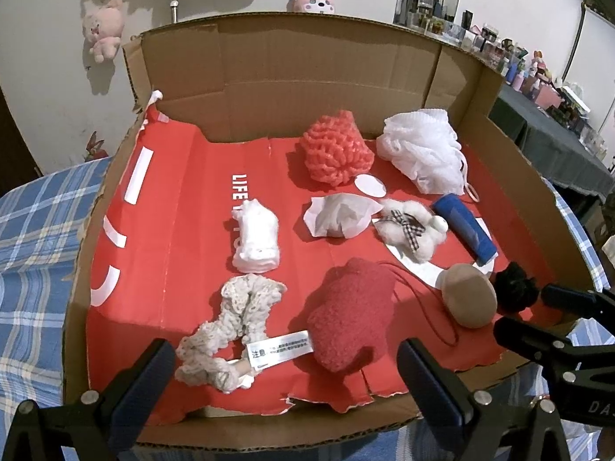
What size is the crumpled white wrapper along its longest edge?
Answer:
close to 2.0 in
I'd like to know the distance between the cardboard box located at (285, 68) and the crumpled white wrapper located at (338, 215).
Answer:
approx 5.9 in
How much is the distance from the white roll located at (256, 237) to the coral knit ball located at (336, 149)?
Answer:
My estimate is 3.7 in.
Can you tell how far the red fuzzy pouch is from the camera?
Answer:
About 5.4 in from the camera.
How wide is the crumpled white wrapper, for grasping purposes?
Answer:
Just about 1.3 in.
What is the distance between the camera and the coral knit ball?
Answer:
7.5 in, roughly.
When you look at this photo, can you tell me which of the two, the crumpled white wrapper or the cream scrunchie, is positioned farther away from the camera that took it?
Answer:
the crumpled white wrapper
